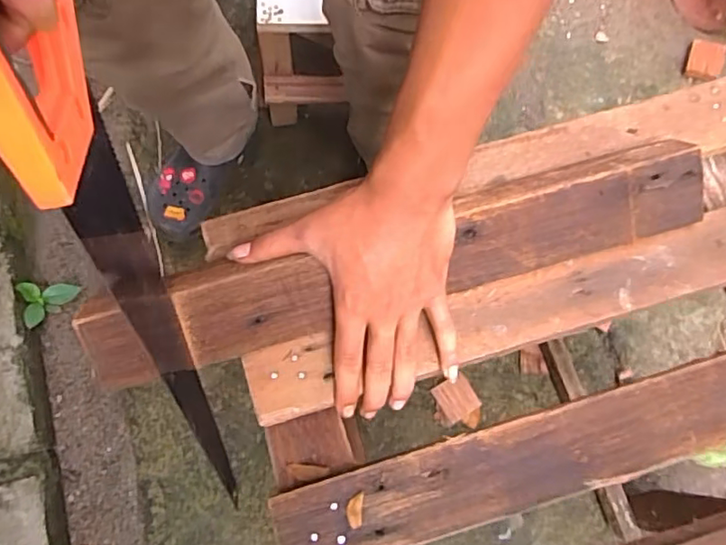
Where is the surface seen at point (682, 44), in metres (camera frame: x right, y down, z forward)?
(0.564, -0.403, 1.022)

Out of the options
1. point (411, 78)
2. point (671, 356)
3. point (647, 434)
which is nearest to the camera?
point (411, 78)

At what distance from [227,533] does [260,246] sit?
559mm

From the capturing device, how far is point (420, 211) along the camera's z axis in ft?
1.208

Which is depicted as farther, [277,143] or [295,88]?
[277,143]

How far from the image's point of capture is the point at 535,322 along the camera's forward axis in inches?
17.01

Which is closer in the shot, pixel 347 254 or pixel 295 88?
pixel 347 254

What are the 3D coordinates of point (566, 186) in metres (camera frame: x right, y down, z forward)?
(0.146, -0.062, 0.413)

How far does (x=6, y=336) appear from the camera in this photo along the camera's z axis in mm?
813

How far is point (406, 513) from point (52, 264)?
745 mm

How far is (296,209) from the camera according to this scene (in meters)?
0.456

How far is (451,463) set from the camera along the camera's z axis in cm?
40.6

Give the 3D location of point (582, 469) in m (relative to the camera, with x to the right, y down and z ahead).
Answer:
(0.154, 0.138, 0.405)

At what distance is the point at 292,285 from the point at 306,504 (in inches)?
5.94

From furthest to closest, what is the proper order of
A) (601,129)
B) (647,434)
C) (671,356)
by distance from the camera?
1. (671,356)
2. (601,129)
3. (647,434)

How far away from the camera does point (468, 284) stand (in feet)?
1.389

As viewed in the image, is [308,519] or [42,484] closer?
[308,519]

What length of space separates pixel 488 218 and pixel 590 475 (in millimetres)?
194

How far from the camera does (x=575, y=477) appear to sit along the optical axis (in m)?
0.402

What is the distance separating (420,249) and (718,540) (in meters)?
0.288

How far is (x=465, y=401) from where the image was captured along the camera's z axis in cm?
84.1

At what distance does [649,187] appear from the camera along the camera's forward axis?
1.400 feet

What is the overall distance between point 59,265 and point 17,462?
0.297 meters
